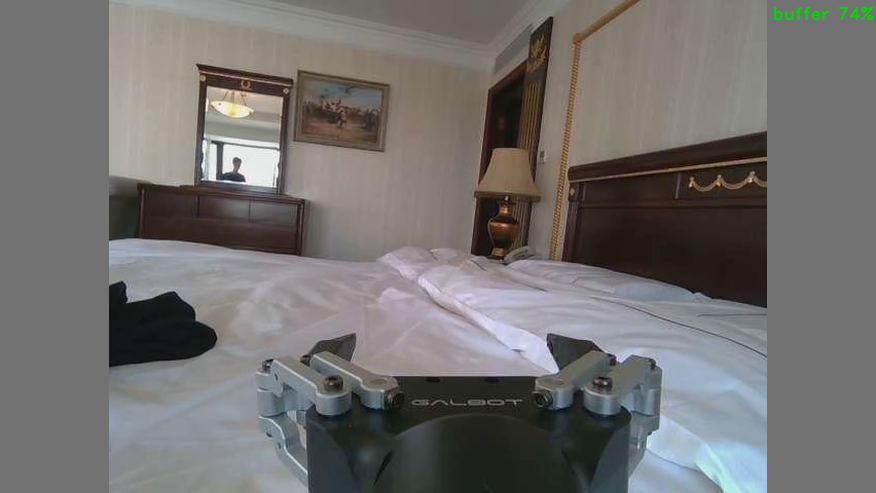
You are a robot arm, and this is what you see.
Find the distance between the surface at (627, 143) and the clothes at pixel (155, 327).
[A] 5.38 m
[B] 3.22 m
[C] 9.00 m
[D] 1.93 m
D
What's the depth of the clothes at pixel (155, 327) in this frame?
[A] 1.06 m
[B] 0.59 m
B
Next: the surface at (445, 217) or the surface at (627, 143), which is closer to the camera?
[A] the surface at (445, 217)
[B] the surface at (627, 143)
B
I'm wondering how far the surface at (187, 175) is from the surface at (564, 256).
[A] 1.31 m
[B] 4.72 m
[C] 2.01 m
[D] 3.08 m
D
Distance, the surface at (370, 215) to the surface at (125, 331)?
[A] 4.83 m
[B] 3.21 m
B
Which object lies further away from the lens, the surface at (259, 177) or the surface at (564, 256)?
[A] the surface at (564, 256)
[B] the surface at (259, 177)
B
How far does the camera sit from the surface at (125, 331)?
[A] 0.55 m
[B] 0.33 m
A
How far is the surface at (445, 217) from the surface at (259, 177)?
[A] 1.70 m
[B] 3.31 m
A
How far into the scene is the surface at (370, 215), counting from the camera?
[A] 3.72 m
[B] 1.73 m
A
